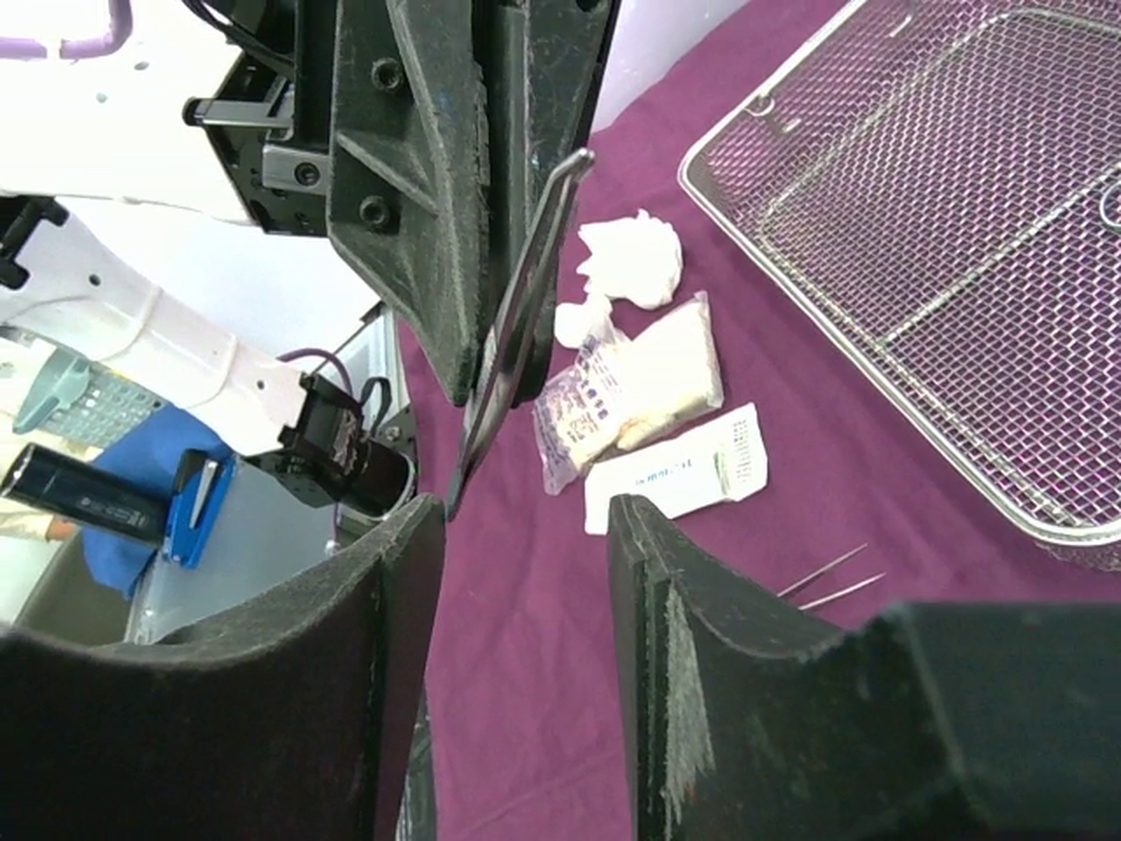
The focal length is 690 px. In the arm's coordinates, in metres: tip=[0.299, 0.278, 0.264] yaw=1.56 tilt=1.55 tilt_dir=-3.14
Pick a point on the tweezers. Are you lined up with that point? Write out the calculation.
Tweezers: pixel (799, 586)
Where the gripper would land if it went straight down: (872, 731)
Offset right in the picture ≈ -0.016 m
Offset up in the picture ≈ 0.074 m
Picture right, in the arm's axes = (cos(yaw), sin(yaw)) = (cos(1.56), sin(1.56)) = (0.011, 1.000)
Picture up, in the arm's axes = (-sin(yaw), cos(yaw)) = (-1.000, 0.011)
Move = offset right × picture right + offset up × picture up = -0.016 × (0.011, 1.000) + 0.074 × (-1.000, 0.011) = (-0.074, -0.015) m
New position = tip + move = (0.299, 0.278) + (-0.074, -0.015) = (0.225, 0.263) m
Length of the move = √((-0.074)² + (-0.015)²) = 0.076 m
Lined up (within 0.02 m)? 0.076 ≥ 0.02, so no
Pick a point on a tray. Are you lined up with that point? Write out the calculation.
Tray: pixel (920, 174)
Where the gripper would land if it went straight down: (872, 731)
Offset right in the picture ≈ 0.123 m
Offset up in the picture ≈ 0.301 m
Picture right, in the arm's axes = (cos(yaw), sin(yaw)) = (cos(1.56), sin(1.56)) = (0.011, 1.000)
Picture up, in the arm's axes = (-sin(yaw), cos(yaw)) = (-1.000, 0.011)
Move = offset right × picture right + offset up × picture up = 0.123 × (0.011, 1.000) + 0.301 × (-1.000, 0.011) = (-0.300, 0.126) m
New position = tip + move = (0.299, 0.278) + (-0.300, 0.126) = (-0.001, 0.404) m
Length of the move = √((-0.300)² + 0.126²) = 0.325 m
Lined up (within 0.02 m)? 0.325 ≥ 0.02, so no
